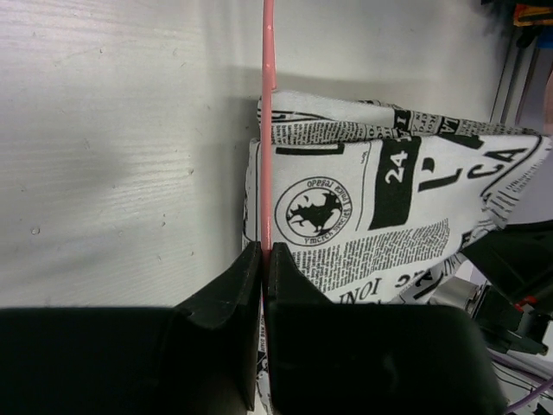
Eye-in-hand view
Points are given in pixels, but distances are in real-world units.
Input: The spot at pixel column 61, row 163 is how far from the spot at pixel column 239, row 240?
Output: About 5.0 in.
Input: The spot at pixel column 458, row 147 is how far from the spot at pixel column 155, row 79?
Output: About 8.0 in.
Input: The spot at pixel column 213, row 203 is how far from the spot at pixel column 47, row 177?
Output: About 3.8 in.
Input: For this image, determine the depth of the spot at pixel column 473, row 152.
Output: About 9.6 in.
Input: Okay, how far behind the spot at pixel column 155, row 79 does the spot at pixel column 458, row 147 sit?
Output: About 2.3 in.
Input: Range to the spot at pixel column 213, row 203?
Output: About 8.9 in.
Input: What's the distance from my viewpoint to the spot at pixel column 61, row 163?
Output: About 6.2 in.
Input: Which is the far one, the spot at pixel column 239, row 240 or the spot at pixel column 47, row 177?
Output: The spot at pixel column 239, row 240.
